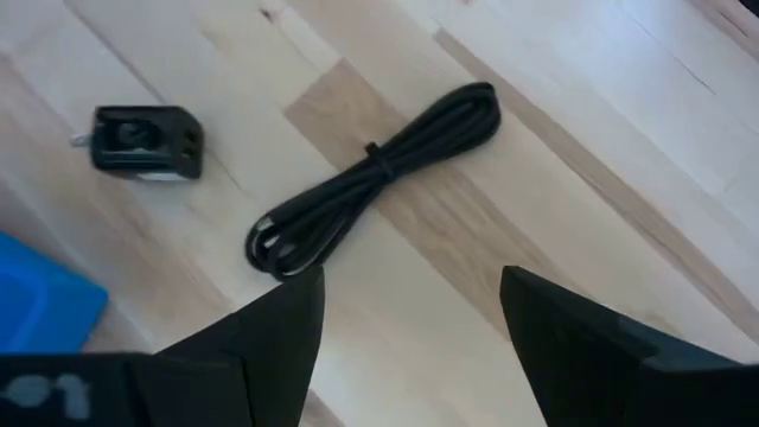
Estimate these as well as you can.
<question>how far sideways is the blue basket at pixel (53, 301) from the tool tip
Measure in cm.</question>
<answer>13.7cm left</answer>
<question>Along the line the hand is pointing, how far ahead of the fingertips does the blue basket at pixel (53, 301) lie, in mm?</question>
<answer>30mm</answer>
